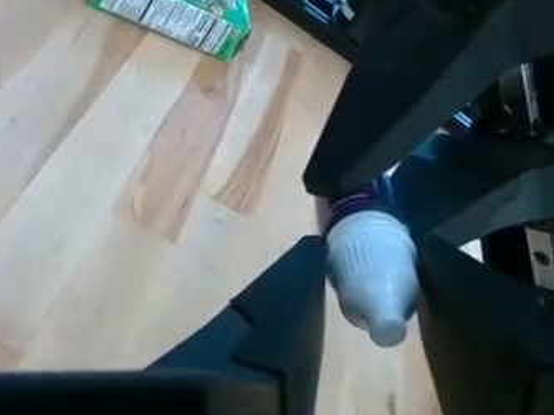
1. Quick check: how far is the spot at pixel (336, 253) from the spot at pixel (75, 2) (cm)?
38.4
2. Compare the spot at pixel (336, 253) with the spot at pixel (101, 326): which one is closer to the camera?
spot at pixel (336, 253)
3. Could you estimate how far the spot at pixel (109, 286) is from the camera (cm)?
30.1
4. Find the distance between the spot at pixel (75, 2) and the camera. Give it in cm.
40.7
